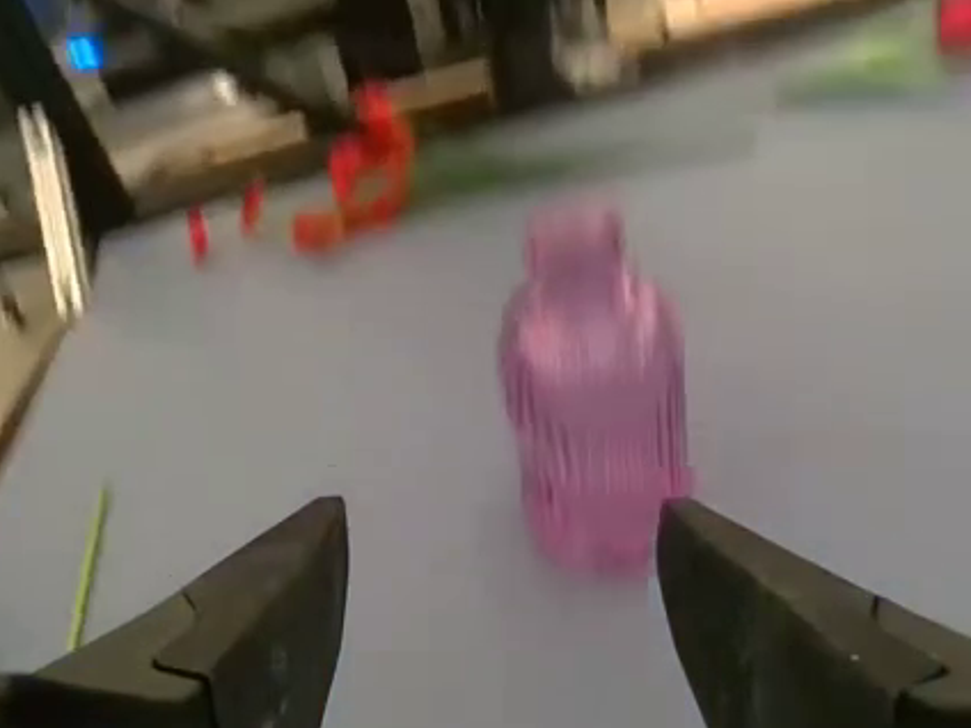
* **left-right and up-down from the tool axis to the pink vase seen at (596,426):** 1.5 inches to the right / 1.2 inches down
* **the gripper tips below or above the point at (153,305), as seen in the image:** below
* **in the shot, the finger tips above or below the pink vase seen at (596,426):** below
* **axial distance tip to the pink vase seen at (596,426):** 4.5 inches
